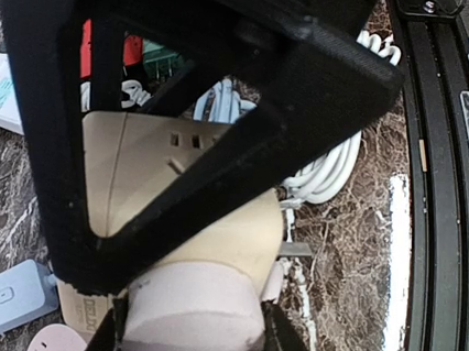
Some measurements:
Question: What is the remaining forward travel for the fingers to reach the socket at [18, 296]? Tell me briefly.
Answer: About 122 mm, forward only.

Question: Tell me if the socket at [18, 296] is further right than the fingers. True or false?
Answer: False

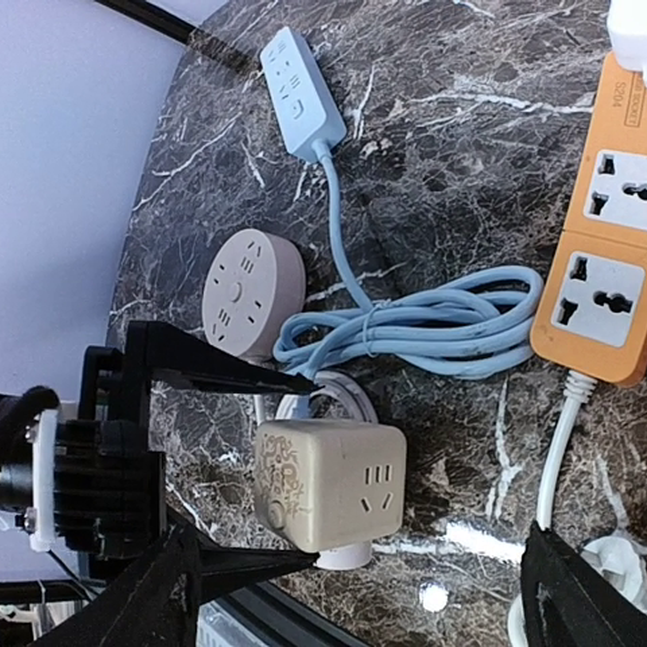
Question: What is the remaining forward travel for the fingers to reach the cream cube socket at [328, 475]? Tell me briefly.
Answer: About 81 mm, forward only.

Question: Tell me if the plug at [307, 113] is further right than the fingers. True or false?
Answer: False

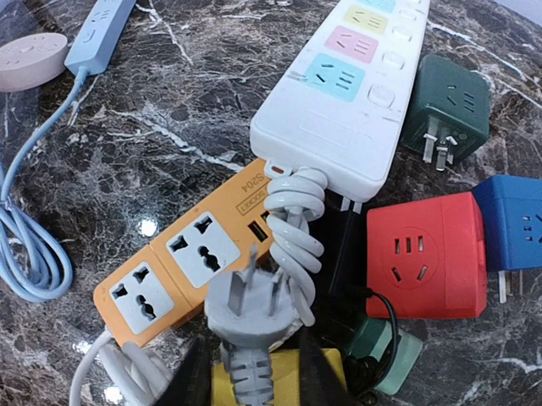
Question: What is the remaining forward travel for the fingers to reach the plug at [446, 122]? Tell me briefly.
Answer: About 102 mm, forward only.

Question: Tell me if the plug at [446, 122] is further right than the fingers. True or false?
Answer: True

